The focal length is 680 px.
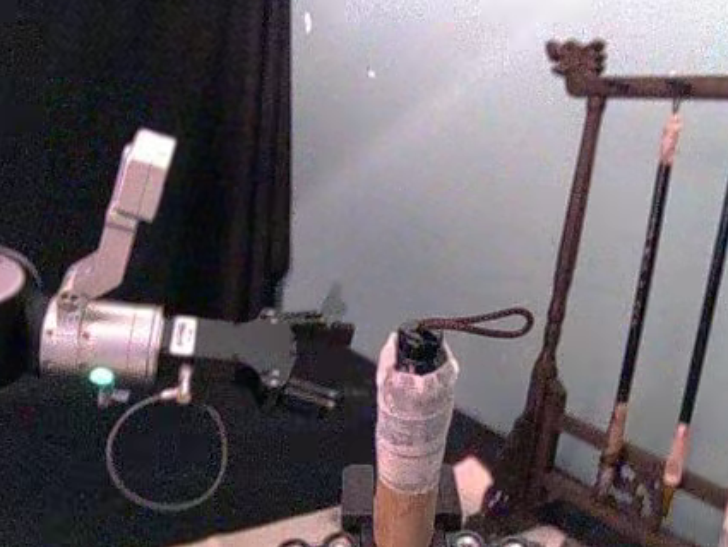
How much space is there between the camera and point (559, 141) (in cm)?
64.1

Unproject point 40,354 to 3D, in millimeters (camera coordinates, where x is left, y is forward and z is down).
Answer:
(216, 449, 54)

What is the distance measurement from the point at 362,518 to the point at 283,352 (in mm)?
357

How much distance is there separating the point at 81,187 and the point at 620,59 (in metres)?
0.747

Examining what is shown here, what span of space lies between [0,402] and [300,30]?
68.3cm

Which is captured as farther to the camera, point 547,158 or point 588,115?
point 547,158

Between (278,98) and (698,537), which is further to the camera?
(278,98)

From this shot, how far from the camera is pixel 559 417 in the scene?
0.487 m

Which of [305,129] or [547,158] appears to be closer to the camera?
[547,158]

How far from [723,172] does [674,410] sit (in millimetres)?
196

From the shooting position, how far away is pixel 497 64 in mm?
703

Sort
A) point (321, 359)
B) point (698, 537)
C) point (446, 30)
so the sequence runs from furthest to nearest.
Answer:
point (321, 359) > point (446, 30) > point (698, 537)

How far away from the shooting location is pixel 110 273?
43.7 centimetres

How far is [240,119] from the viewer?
104.9 cm

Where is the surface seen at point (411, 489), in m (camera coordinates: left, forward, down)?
(-0.009, 0.128, 0.041)

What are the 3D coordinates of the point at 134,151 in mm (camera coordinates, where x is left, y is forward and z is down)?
(133, 391, -71)

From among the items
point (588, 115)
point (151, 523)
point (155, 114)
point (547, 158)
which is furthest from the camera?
point (155, 114)

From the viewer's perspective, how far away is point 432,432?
11.8cm

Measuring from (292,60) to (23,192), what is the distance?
0.446 metres

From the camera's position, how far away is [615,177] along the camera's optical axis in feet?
1.932

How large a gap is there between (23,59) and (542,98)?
0.694 metres

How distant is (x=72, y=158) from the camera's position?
3.151ft

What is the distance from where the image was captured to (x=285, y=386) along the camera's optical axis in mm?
472
